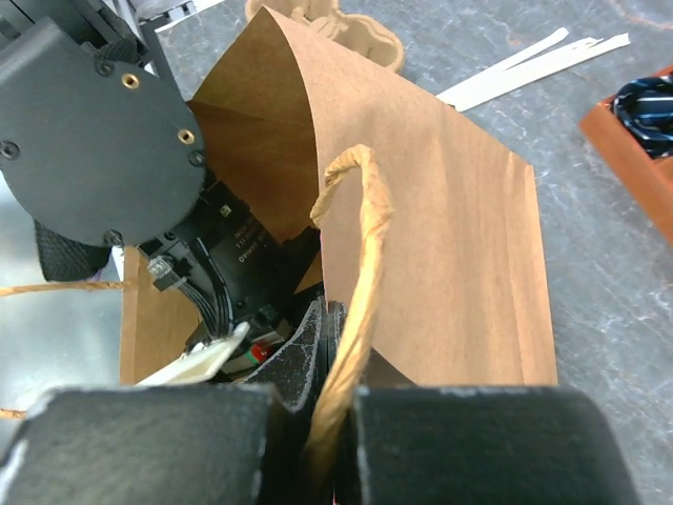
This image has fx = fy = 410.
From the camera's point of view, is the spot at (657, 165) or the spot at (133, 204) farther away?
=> the spot at (657, 165)
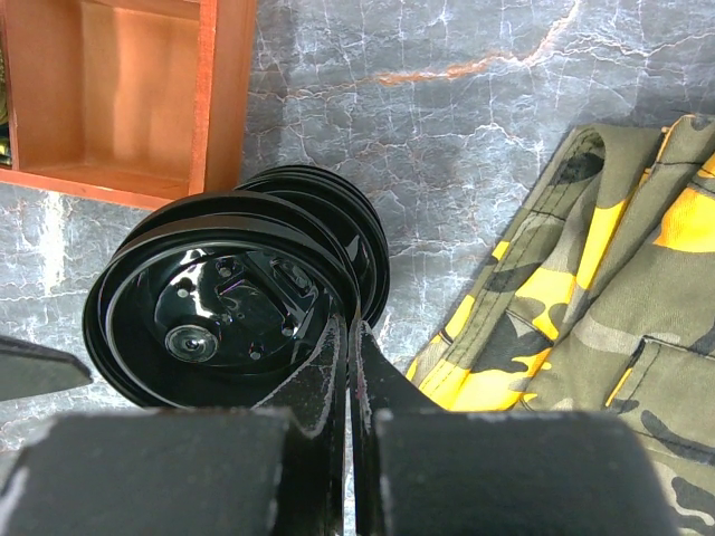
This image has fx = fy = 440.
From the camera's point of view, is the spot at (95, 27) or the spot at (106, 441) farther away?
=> the spot at (95, 27)
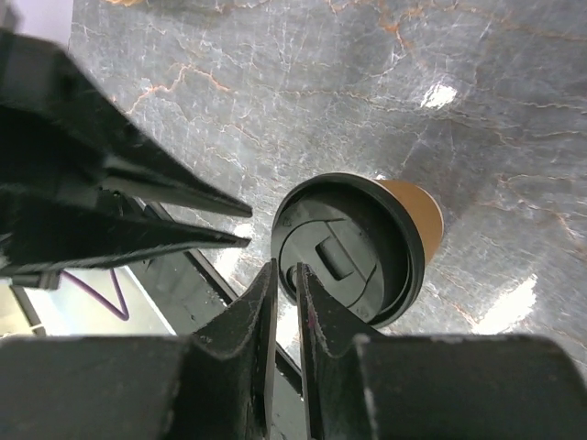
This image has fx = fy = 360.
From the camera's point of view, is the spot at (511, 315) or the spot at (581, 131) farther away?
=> the spot at (511, 315)
